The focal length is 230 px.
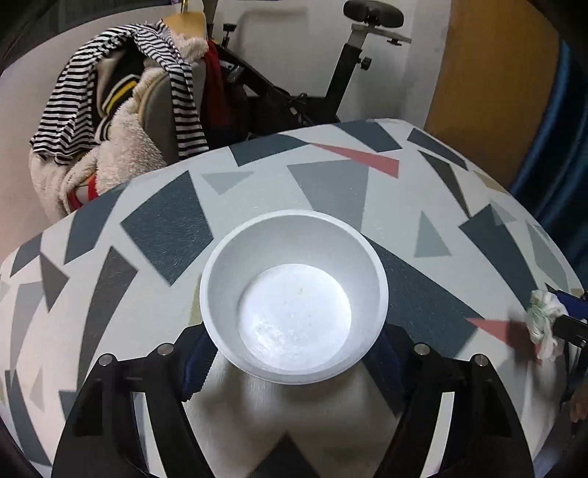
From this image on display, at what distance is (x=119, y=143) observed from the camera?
300mm

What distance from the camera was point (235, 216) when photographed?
213 millimetres

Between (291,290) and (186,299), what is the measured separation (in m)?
0.09

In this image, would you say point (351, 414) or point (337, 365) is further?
point (351, 414)

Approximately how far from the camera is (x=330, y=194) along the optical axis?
23.2 cm

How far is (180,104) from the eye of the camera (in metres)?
0.37

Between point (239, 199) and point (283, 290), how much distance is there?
0.13 meters

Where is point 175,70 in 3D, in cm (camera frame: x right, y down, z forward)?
(-24.4, -36.2, 32.0)

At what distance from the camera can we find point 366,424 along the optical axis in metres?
0.10

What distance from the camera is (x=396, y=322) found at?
0.488 ft

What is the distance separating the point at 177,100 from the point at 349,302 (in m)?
0.49

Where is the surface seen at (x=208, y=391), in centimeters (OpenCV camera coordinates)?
(-5.5, 9.6, 11.8)

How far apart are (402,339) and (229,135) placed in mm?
825

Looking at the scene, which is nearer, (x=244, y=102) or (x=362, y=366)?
(x=362, y=366)

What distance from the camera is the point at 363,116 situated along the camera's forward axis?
0.92 metres

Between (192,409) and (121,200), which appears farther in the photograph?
(121,200)

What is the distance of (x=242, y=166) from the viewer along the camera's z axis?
10.44 inches

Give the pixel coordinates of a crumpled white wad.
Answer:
[544,320]
